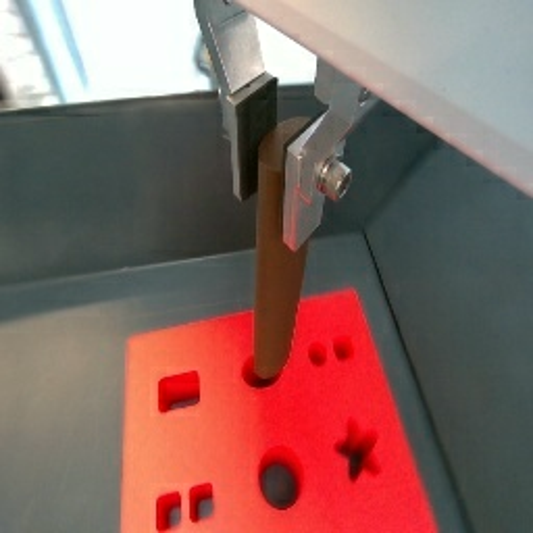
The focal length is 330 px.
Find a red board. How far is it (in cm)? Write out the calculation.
Location: (200, 440)
Endpoints: (125, 412), (396, 412)
Size in pixels = 396 - 125 = 271 px
Actual size ≈ 23.1 cm
Distance from the camera = focal length · actual size / size in pixels = 330 · 23.1 / 271 = 28.1 cm
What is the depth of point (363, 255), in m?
0.420
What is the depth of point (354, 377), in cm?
29.3
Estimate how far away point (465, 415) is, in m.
0.300
